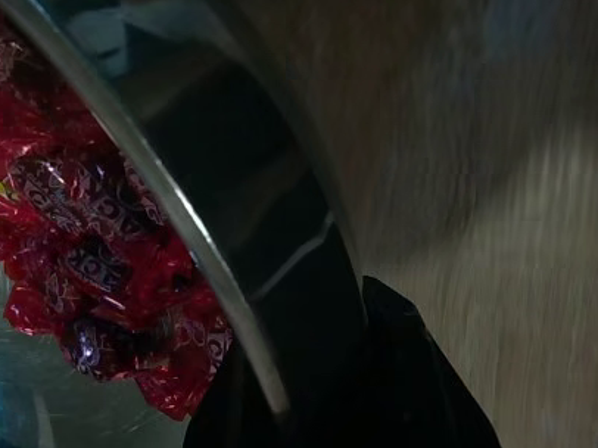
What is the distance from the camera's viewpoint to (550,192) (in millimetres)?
160

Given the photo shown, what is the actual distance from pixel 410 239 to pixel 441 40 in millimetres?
60

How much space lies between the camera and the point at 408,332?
0.260ft

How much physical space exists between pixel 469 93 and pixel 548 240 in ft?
0.15

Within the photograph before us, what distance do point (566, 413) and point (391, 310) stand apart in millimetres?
132

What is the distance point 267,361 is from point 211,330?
3.50 inches

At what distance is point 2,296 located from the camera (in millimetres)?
172

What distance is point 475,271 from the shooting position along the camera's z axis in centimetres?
18.0

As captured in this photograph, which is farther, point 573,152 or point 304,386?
point 573,152

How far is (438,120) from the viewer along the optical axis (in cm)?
16.5

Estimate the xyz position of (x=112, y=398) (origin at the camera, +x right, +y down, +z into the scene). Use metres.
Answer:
(-0.055, 0.051, 0.169)

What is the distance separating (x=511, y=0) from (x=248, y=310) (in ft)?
0.39

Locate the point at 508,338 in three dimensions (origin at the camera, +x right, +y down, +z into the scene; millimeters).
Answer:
(66, 36, 184)

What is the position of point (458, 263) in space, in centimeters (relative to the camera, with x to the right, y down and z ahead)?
(4.9, 1.2, 18.1)

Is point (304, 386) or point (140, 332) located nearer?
point (304, 386)

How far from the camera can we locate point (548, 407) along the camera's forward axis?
18.7cm

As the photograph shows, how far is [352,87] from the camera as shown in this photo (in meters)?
0.17

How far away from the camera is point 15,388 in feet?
0.60

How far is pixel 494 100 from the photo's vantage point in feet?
0.51

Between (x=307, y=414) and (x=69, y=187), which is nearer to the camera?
(x=307, y=414)
